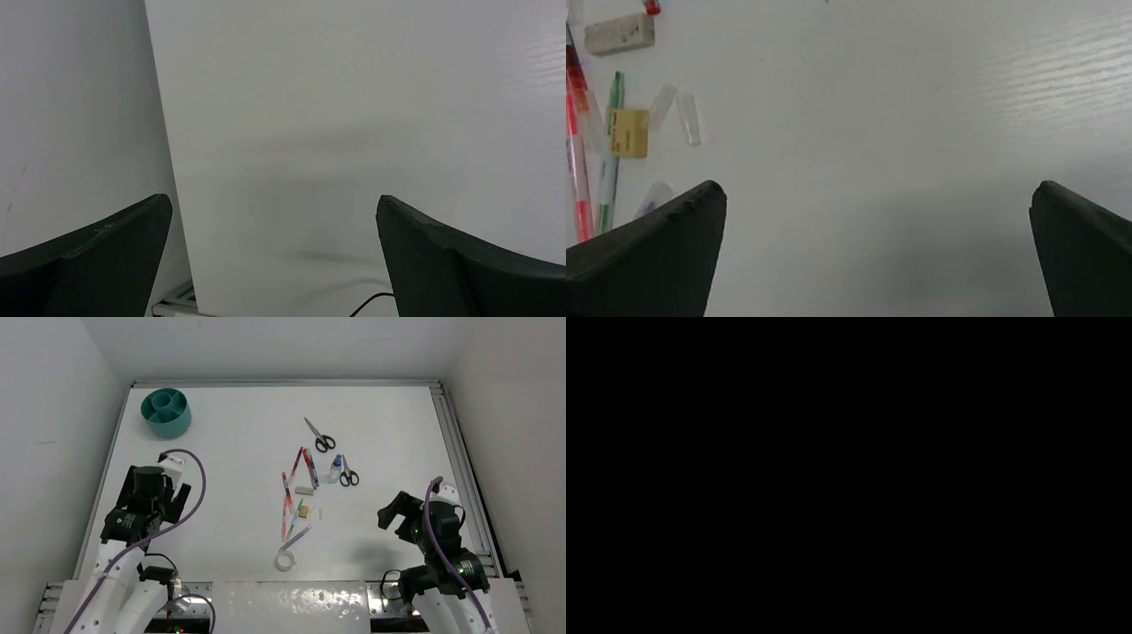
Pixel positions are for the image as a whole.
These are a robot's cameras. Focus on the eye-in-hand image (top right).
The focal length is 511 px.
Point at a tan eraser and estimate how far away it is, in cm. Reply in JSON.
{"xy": [628, 129], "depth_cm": 33.5}
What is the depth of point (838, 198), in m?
0.29
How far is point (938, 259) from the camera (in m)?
0.27
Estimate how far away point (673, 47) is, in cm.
33.7
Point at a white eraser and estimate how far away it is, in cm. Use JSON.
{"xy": [619, 32], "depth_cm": 34.0}
